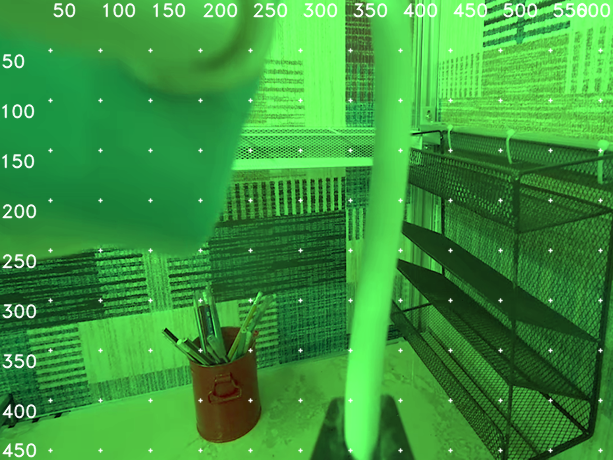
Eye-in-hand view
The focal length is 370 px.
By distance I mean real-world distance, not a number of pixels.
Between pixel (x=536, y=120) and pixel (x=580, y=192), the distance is 13 centimeters.
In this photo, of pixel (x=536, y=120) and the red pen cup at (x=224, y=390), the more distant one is the red pen cup at (x=224, y=390).
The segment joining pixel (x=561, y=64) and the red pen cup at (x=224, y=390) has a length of 58 centimeters.
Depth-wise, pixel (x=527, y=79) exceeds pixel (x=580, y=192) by 9 centimeters.
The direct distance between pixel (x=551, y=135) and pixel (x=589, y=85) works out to 7 centimeters.
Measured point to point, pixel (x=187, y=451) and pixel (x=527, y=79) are 65 centimeters apart.
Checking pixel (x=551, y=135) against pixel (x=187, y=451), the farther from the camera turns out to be pixel (x=187, y=451).
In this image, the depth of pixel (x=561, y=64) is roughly 39 centimeters.
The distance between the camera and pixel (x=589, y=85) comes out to 36 centimeters.
